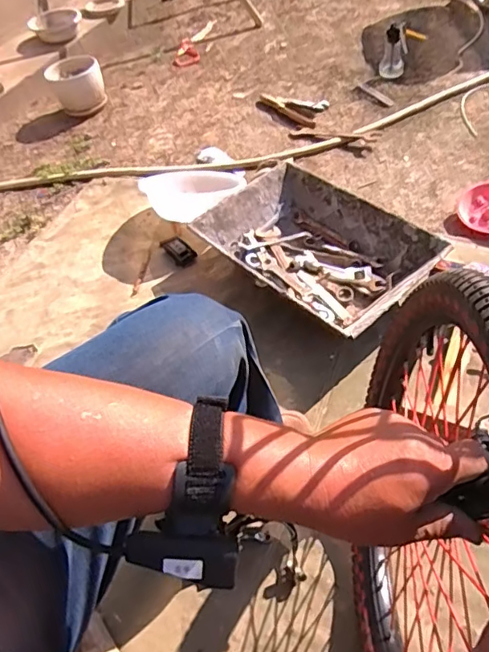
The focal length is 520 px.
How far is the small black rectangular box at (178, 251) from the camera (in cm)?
126.3
